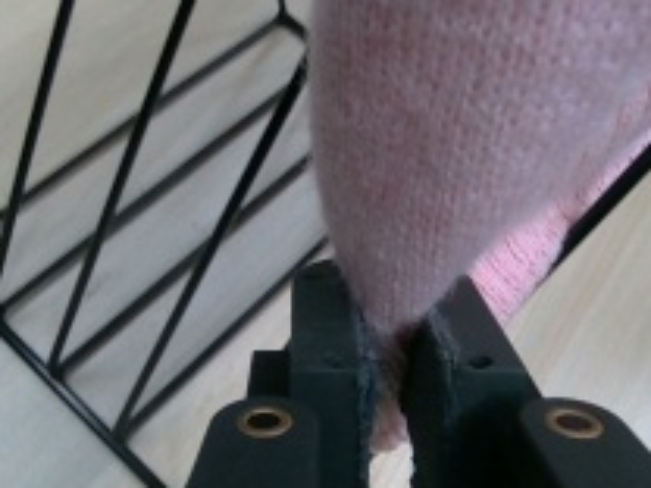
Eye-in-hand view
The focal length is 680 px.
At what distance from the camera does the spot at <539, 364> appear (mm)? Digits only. 273
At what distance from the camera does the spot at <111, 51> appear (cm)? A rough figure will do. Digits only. 31
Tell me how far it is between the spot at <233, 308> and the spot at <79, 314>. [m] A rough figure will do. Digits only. 0.06
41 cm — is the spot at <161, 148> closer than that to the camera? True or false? true
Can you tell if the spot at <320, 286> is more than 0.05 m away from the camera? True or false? true
